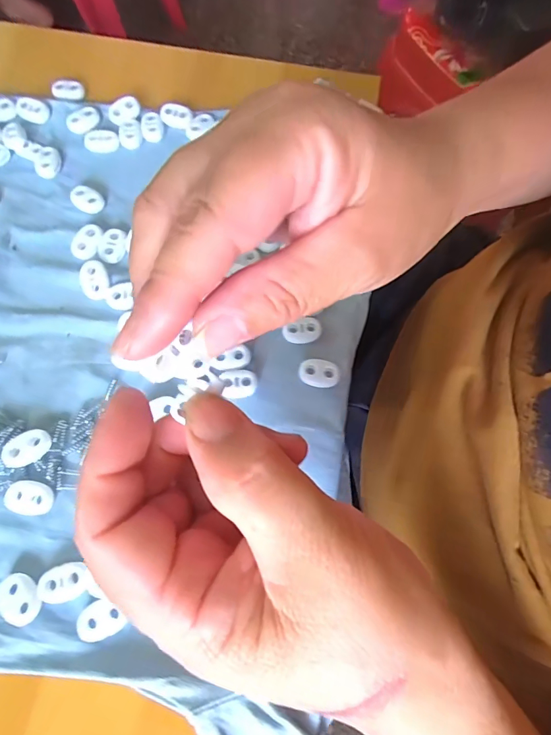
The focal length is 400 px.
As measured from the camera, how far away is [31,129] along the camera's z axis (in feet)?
0.909

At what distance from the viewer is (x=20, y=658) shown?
175mm

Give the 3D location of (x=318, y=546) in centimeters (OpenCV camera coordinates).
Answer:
(1.1, 4.6, 10.2)

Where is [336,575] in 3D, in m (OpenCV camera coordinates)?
(0.015, 0.052, 0.100)

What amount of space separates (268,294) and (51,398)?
0.521ft

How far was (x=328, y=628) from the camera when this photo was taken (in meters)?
0.099

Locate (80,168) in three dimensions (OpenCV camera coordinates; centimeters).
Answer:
(-13.2, -13.4, 26.9)

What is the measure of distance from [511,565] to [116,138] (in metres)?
0.337

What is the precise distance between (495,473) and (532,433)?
0.95 inches

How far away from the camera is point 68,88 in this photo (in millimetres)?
287

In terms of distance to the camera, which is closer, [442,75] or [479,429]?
[479,429]

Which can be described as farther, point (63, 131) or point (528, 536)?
point (63, 131)

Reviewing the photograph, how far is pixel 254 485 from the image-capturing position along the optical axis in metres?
0.105

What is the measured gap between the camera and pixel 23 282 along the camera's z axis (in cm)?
23.8

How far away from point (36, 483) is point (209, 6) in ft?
4.532

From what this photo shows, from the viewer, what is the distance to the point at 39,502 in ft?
0.644

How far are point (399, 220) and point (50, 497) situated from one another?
20.0 cm

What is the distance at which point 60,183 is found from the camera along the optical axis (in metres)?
0.263

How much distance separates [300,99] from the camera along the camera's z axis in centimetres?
10.2

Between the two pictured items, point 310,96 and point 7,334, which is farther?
point 7,334

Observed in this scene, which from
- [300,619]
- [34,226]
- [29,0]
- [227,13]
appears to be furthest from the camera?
[227,13]

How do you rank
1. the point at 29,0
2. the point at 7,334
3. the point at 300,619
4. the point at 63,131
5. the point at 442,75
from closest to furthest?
the point at 300,619 < the point at 7,334 < the point at 63,131 < the point at 442,75 < the point at 29,0

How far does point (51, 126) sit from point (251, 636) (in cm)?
33.0
